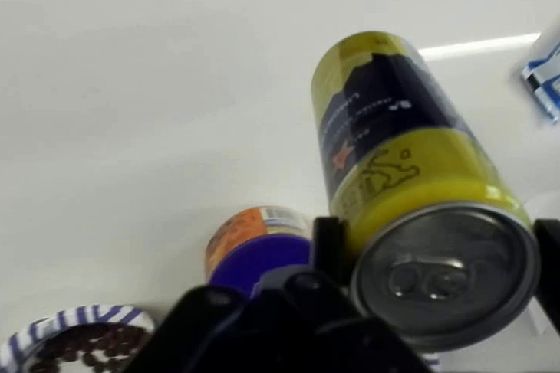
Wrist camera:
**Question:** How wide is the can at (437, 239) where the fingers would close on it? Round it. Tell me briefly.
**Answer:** The span of the can at (437, 239) from edge to edge is 5cm.

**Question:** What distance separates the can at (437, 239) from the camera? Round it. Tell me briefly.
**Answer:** From the lens, the can at (437, 239) is about 15cm away.

